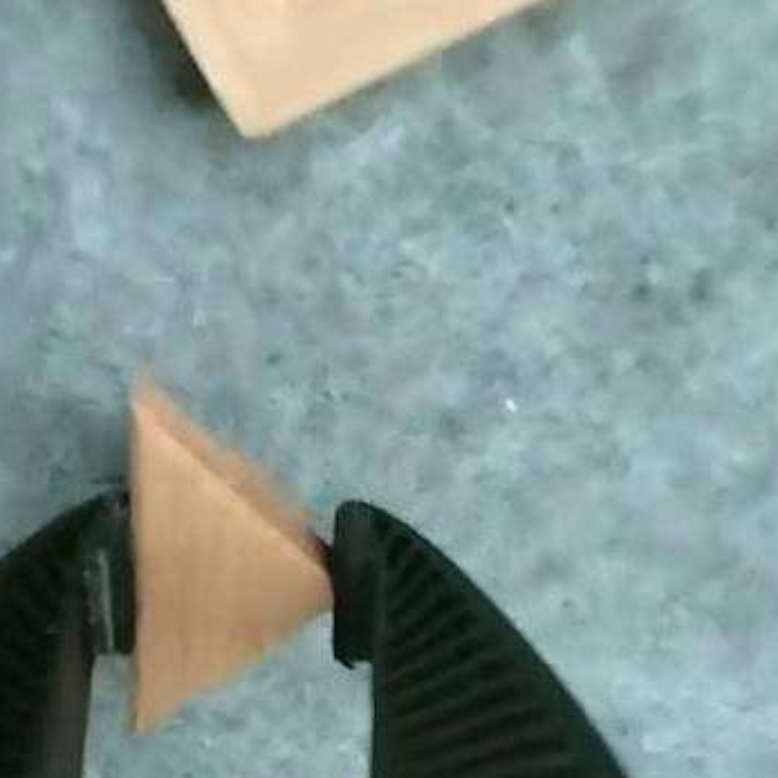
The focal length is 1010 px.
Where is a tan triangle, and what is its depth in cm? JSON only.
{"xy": [234, 577], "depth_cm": 11.8}
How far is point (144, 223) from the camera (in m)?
0.113
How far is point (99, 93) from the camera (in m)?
0.105
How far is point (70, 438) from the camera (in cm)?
13.0
